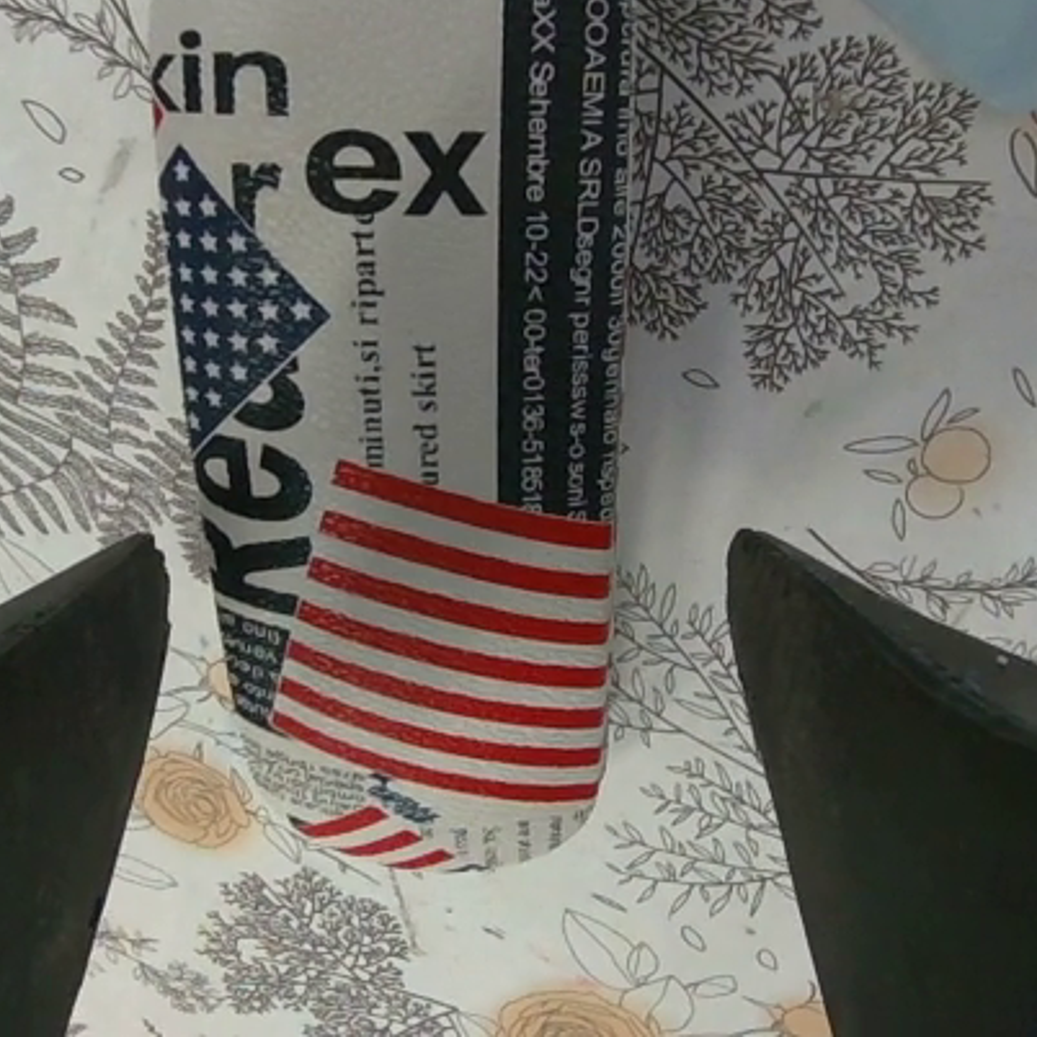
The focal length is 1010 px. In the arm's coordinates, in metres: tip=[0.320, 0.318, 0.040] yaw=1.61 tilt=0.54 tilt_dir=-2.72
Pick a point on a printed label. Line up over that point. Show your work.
Printed label: pixel (395, 29)
Where the gripper would land: (442, 560)
Error right in the picture ≈ -0.002 m
Error up in the picture ≈ 0.072 m
Picture right, in the arm's axes = (cos(yaw), sin(yaw)) = (cos(1.61), sin(1.61)) = (-0.039, 0.999)
Picture up, in the arm's axes = (-sin(yaw), cos(yaw)) = (-0.999, -0.039)
Move = error right × picture right + error up × picture up = -0.002 × (-0.039, 0.999) + 0.072 × (-0.999, -0.039) = (-0.072, -0.005) m
Target = tip + move = (0.320, 0.318) + (-0.072, -0.005) = (0.248, 0.313) m
Distance to move = √((-0.072)² + (-0.005)²) = 0.072 m
Already lined up (within 0.02 m)? 0.072 ≥ 0.02, so no
